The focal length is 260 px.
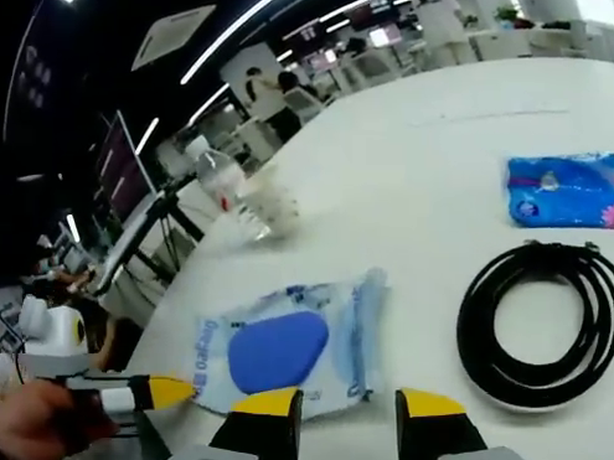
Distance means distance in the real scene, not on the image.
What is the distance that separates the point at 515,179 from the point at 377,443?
0.235m

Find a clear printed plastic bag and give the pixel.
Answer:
(342, 316)

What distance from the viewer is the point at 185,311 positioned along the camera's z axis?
376 millimetres

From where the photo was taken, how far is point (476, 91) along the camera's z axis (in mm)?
431

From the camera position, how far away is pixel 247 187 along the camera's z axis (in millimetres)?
354

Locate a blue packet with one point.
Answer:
(568, 190)

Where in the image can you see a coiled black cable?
(541,322)

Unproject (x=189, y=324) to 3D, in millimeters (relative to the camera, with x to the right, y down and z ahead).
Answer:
(-177, 131, 340)

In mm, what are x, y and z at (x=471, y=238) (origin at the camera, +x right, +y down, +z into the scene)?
(133, 4, 184)

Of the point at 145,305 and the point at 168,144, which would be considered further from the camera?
the point at 168,144

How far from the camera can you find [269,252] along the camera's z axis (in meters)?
0.348

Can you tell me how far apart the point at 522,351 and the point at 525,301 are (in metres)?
0.035

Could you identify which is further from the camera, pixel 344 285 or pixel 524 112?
pixel 524 112

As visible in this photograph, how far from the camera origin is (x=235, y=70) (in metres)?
4.165

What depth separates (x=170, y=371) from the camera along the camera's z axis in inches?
11.22

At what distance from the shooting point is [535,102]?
28.6cm

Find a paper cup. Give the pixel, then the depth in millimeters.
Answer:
(277, 211), 324 millimeters

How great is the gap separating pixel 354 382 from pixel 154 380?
0.184 m

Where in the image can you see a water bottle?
(228,190)

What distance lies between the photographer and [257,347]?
0.686 feet

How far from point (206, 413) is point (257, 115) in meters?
3.441
